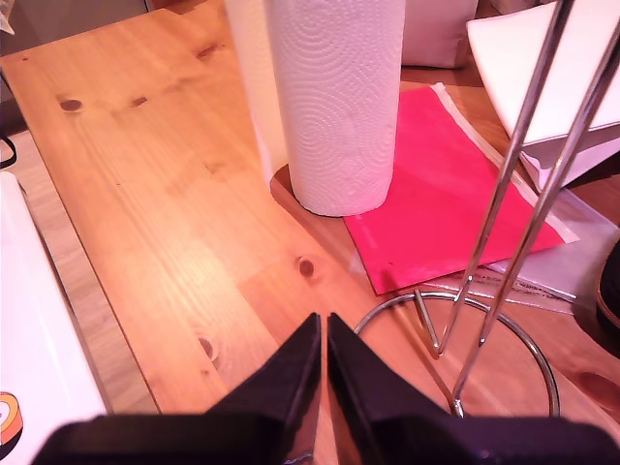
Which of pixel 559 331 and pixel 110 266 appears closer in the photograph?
pixel 559 331

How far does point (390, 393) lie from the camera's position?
8.5cm

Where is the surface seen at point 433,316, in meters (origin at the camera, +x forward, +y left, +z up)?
(0.320, -0.085, -0.059)

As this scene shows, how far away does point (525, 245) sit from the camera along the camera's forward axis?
0.169m

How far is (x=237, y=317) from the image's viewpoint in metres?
0.327

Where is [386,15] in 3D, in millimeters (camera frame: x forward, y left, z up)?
(273, -43, 136)

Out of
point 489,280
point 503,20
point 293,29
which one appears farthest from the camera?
point 503,20

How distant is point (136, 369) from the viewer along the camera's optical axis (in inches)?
11.94

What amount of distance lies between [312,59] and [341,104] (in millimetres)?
38

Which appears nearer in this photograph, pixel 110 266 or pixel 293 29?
pixel 293 29

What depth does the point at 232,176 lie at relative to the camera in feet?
1.426

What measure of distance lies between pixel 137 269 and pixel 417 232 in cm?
23.4

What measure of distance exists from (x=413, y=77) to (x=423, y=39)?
0.043 metres

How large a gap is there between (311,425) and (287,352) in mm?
20

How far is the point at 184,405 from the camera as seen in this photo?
0.286 metres

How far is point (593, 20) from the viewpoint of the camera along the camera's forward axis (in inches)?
16.62

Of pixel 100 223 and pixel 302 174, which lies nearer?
pixel 302 174

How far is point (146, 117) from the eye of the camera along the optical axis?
0.509m

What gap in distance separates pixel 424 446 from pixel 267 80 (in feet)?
1.094

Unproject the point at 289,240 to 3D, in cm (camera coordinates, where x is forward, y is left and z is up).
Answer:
(37.6, 2.3, -0.5)

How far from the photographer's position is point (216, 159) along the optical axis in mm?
454

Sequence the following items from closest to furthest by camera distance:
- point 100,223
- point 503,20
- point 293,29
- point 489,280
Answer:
point 293,29
point 489,280
point 100,223
point 503,20

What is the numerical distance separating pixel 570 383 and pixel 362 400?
0.857 ft
